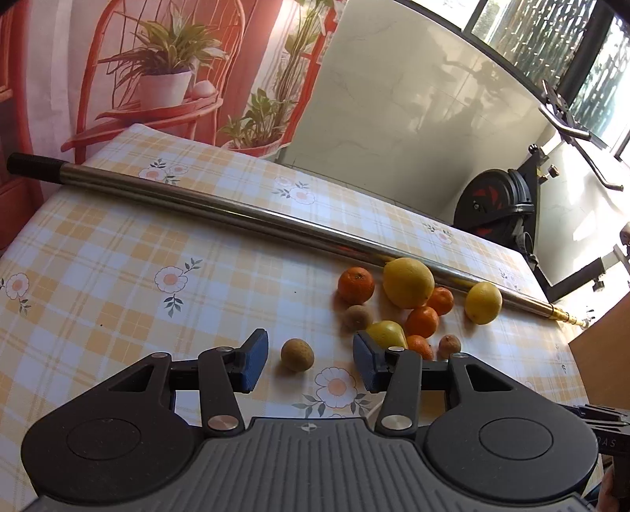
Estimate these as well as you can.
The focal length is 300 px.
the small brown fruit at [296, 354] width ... 26 mm
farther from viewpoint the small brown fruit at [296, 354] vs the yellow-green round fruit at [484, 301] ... the yellow-green round fruit
